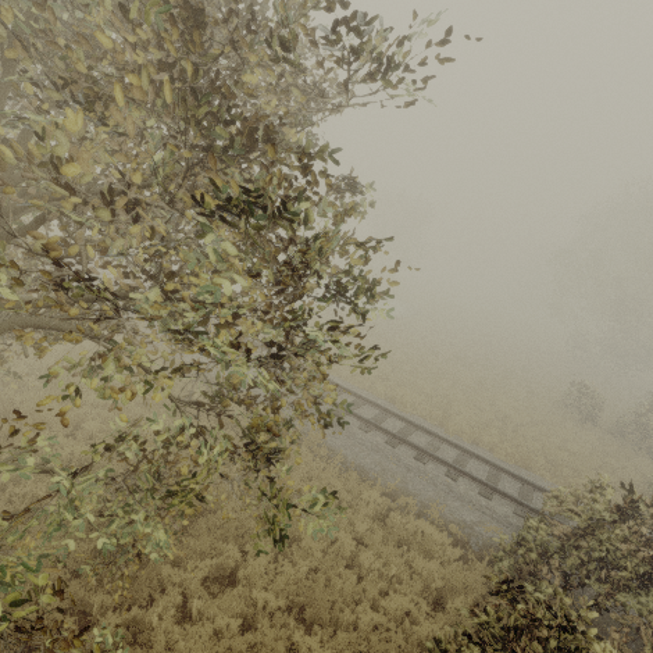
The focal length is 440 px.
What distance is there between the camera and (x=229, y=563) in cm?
868

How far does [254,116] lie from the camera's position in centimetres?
358

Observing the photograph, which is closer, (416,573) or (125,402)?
(125,402)

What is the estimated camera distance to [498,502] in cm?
1263

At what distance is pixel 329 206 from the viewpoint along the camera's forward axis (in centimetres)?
381

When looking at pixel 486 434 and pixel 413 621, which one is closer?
pixel 413 621

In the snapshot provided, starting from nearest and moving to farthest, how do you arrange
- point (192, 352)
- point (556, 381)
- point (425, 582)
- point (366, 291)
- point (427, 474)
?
point (192, 352) < point (366, 291) < point (425, 582) < point (427, 474) < point (556, 381)

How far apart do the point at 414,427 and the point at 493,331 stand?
3045 cm

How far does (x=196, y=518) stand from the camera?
994cm

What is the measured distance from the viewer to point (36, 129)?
3.94 metres

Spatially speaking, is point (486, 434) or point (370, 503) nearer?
point (370, 503)

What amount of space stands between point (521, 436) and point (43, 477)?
655 inches

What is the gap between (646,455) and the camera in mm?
20677

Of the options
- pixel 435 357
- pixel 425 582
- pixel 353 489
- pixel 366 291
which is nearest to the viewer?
pixel 366 291

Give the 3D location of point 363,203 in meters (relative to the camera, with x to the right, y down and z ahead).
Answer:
(0.57, -1.88, 6.57)

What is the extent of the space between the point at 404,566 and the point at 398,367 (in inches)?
511

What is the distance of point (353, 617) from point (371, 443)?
584cm

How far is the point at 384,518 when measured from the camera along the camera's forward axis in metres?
11.6

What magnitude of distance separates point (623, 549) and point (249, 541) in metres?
6.90

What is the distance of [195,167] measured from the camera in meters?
4.34
